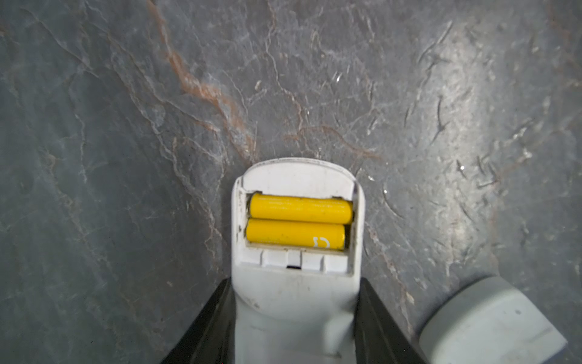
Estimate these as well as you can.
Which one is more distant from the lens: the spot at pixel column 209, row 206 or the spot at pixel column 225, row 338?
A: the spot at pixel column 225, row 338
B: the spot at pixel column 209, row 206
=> B
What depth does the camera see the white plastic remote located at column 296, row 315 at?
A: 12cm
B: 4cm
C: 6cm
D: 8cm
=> D
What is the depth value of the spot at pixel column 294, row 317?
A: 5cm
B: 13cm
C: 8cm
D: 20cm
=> C
